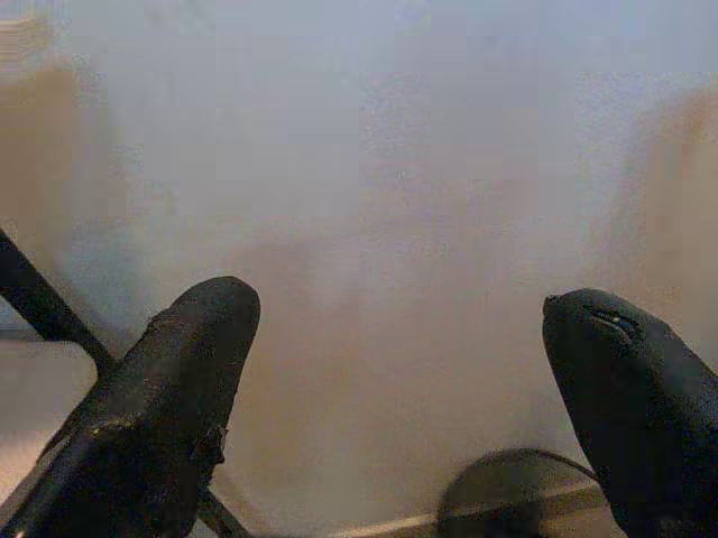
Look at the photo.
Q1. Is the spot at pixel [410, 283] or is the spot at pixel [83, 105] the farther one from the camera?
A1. spot at pixel [410, 283]

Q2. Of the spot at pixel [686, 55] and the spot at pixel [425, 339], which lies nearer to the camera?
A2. spot at pixel [686, 55]

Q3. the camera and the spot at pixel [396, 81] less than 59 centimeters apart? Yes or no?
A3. yes

